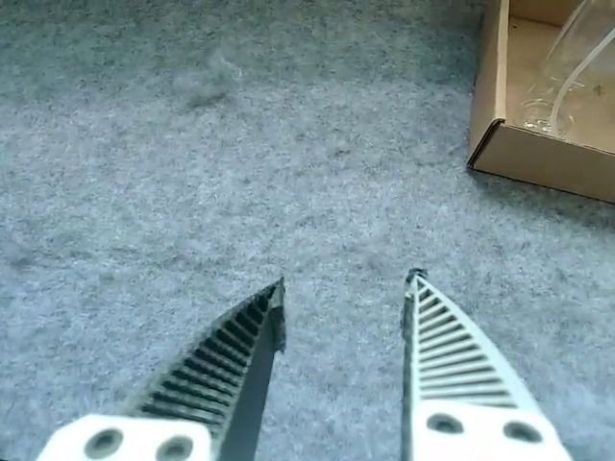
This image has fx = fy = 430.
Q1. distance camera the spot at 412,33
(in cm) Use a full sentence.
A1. The image puts the spot at 412,33 at a depth of 31.4 cm.

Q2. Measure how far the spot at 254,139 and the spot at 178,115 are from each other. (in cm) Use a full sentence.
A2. Taking depth into account, the spot at 254,139 and the spot at 178,115 are 5.1 cm apart.

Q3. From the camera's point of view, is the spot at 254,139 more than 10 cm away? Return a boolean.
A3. true

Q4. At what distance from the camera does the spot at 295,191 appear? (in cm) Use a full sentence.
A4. The image puts the spot at 295,191 at a depth of 24.8 cm.

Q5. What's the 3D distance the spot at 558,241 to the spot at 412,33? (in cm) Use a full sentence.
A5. The estimated distance from the spot at 412,33 to the spot at 558,241 is 17.8 cm.

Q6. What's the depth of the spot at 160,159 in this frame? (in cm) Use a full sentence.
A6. The z-distance from the camera to the spot at 160,159 is 25.5 cm.

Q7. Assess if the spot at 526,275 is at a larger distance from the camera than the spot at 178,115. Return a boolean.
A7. false

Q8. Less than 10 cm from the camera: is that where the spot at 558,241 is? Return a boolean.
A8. false

